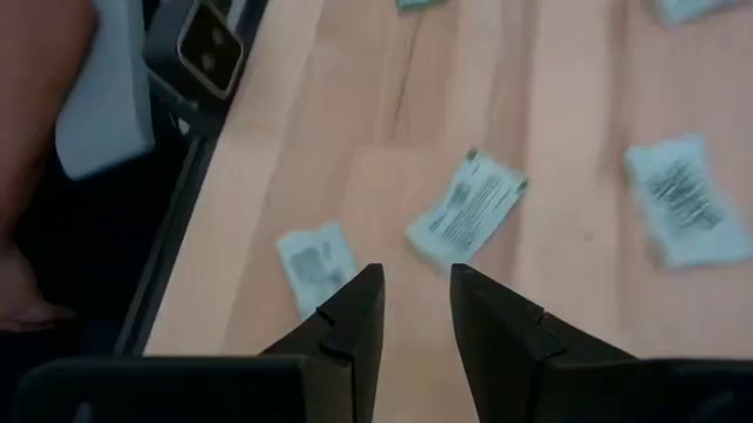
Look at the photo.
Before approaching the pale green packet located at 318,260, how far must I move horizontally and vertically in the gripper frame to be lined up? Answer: left 42 millimetres, then down 37 millimetres
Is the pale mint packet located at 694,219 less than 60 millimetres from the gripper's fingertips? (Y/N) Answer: N
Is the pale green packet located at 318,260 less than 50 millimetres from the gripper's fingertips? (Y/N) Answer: N
